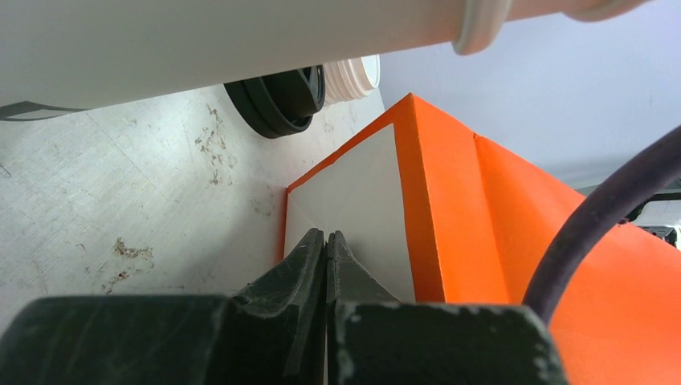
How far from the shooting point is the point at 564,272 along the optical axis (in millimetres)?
84

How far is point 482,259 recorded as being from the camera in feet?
0.430

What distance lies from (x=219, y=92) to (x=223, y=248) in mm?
77

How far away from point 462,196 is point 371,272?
4.9 centimetres

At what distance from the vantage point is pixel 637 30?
1.992 feet

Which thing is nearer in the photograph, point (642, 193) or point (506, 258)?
point (642, 193)

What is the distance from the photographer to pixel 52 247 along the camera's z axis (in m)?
0.090

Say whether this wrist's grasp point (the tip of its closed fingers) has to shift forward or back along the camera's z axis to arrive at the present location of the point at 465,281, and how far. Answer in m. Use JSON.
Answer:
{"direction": "back", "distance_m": 0.032}

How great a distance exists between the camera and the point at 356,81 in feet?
0.933

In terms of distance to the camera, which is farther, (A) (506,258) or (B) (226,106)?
(B) (226,106)

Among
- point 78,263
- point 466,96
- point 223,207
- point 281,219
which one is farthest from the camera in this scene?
point 466,96

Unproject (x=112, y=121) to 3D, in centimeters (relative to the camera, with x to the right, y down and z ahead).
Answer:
(-7.4, -2.5, 11.3)

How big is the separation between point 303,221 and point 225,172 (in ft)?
0.163

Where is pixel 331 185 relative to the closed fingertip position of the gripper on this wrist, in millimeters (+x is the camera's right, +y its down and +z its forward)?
(1, -23, 29)

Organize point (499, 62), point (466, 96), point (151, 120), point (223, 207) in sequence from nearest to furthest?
1. point (151, 120)
2. point (223, 207)
3. point (499, 62)
4. point (466, 96)

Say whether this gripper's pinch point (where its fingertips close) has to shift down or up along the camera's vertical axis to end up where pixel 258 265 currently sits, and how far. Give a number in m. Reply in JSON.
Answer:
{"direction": "down", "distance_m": 0.019}

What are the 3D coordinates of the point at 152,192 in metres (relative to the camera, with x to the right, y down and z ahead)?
(-0.067, -0.001, 0.124)

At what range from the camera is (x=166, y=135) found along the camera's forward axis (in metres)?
0.134

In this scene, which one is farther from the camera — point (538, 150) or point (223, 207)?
point (538, 150)

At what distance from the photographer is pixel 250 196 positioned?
185mm

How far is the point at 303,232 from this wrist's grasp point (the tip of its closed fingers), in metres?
0.040

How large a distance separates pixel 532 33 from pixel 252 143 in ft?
2.135

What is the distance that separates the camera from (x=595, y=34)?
61.9 centimetres

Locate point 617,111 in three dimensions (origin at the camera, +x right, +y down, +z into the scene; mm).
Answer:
(575, -175, 706)

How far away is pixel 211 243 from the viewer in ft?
0.489

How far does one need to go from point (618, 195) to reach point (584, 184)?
3.046ft

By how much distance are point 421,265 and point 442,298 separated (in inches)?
0.54
